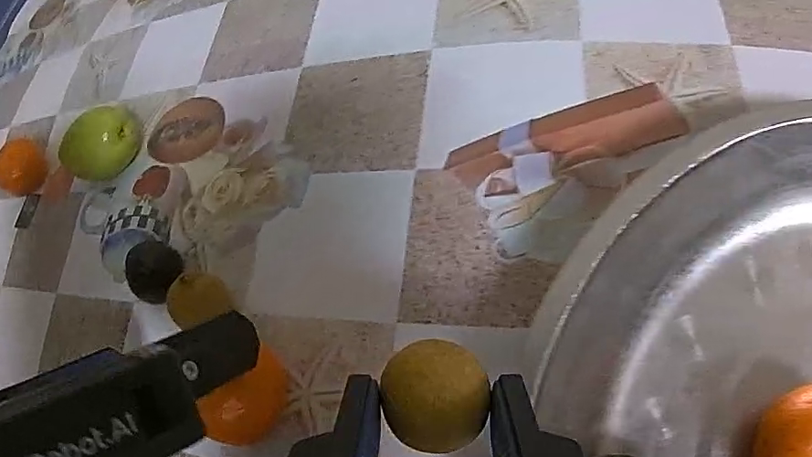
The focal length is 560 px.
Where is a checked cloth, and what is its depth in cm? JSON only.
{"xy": [394, 22], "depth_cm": 25.8}
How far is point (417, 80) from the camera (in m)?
0.240
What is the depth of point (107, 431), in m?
0.090
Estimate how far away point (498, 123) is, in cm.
22.1
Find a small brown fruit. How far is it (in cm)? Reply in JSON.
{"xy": [434, 394], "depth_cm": 11.8}
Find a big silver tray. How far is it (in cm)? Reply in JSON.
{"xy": [734, 206], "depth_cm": 17.1}
